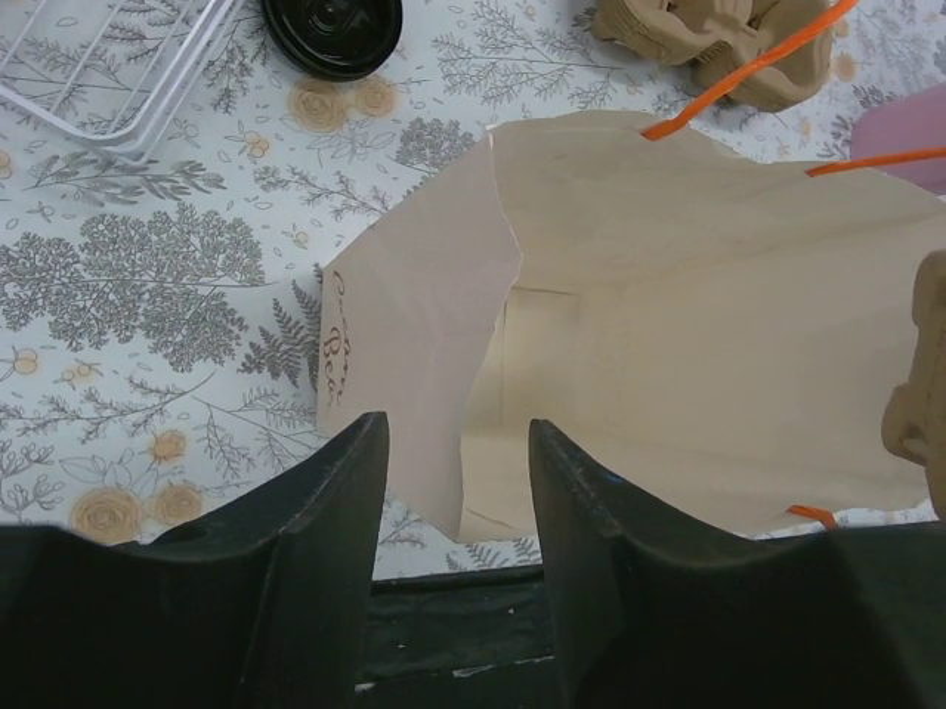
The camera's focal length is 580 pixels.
Which way along the image's horizontal axis does the black lid need to go to meet the brown pulp cup carrier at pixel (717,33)? Reply with left or right. Answer in JSON.
Answer:
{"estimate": "right"}
Compared with the bag at pixel (691,303), is the black lid on the right or the left in the picture? Answer in JSON.
Answer:
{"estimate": "left"}
Tell me whether the black lid needs to go down or up in the image to reach the bag at pixel (691,303). Answer in JSON.
Answer:
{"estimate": "down"}
in the photo, does the bag at pixel (691,303) have to go down or up to get to the brown pulp cup carrier? Answer in JSON.
Answer:
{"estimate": "up"}
